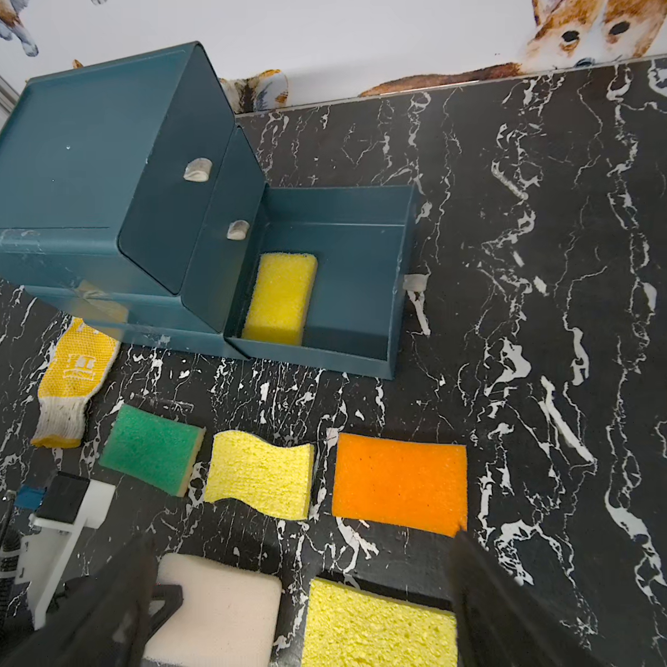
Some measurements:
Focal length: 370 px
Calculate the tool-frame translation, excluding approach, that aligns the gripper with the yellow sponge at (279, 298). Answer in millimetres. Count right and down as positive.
[-31, 68]
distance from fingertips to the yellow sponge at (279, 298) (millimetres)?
355
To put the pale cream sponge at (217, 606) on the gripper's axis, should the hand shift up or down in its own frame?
down
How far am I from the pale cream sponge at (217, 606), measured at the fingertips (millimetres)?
293
